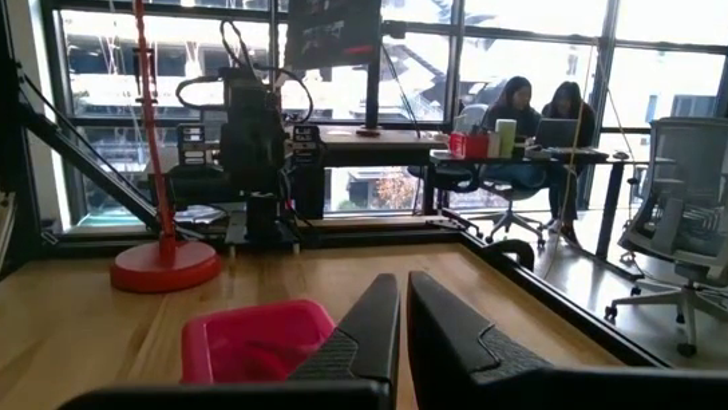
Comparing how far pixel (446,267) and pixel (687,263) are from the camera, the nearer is pixel (446,267).
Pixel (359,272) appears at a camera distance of 0.7 m.
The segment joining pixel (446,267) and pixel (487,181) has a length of 2.2 m.
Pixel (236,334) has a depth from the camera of 0.4 m.
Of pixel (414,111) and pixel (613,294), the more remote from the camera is pixel (414,111).
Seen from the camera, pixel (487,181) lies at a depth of 2.8 m.
